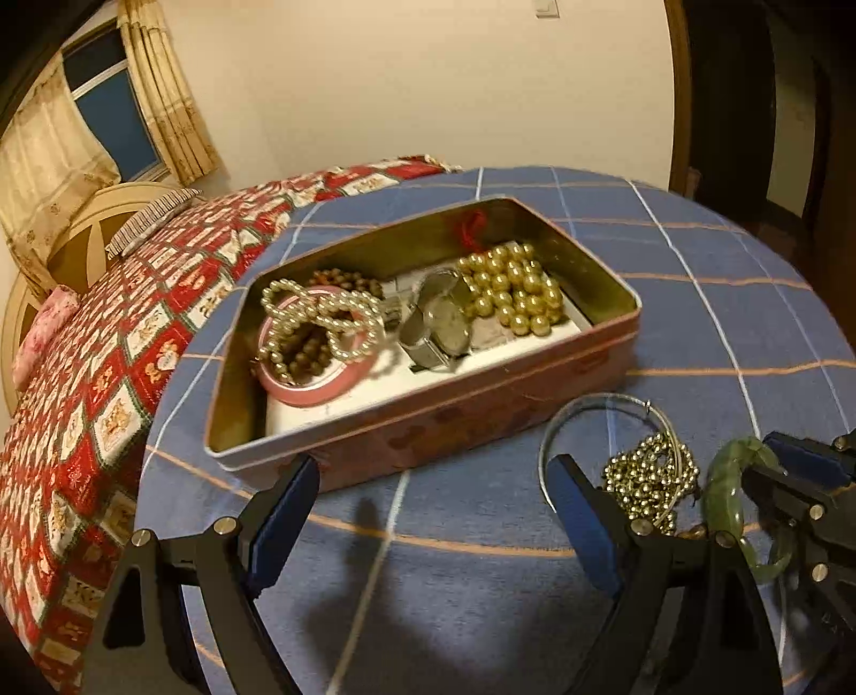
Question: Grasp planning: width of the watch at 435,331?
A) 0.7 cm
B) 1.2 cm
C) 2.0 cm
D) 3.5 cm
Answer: D)

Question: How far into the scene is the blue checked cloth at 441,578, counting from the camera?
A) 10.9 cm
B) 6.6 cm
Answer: A)

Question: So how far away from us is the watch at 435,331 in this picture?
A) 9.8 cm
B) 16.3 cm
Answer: B)

